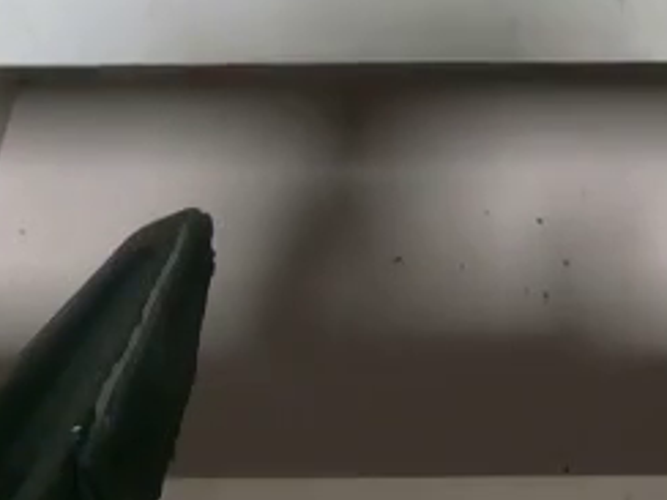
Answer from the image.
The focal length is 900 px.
In terms of distance to the camera, between the point at (425, 301) and the point at (72, 137) the larger belongs to the point at (72, 137).
The distance between the lens and the point at (594, 252) is 29.3 cm.
The point at (515, 187) is at a depth of 30.8 cm.
